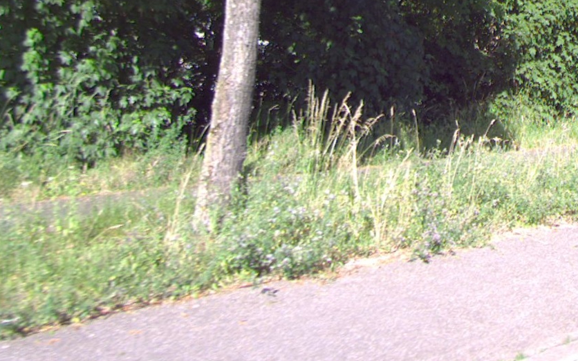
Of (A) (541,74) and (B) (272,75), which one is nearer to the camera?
(B) (272,75)

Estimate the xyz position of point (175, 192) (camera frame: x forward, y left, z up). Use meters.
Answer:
(6.02, 0.90, -0.08)

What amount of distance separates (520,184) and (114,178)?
14.7ft

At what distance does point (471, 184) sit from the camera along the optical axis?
275 inches

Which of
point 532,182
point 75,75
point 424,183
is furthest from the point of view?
point 75,75

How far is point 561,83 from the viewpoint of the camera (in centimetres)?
1406

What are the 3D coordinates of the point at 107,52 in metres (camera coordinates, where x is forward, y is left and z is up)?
(8.83, 2.17, 1.52)

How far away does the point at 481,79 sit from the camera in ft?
46.3

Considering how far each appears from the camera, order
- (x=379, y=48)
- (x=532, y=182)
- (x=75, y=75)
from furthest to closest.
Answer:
(x=379, y=48) → (x=75, y=75) → (x=532, y=182)

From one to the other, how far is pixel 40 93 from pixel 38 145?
24.6 inches

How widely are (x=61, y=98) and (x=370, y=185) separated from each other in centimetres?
434

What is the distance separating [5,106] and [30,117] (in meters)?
0.32

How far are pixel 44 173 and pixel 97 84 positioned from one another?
166cm

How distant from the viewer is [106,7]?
885cm

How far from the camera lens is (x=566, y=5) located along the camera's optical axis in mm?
14137

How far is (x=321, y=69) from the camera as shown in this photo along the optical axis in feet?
37.0

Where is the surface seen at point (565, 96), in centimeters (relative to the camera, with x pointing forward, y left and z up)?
(1421, -603, 171)

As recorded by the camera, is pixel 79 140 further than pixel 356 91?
No

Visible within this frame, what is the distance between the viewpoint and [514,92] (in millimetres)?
13859

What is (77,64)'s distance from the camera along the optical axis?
906cm

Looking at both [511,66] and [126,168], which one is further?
[511,66]

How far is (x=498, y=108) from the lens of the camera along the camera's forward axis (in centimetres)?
1387

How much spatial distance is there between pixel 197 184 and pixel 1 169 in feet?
8.96
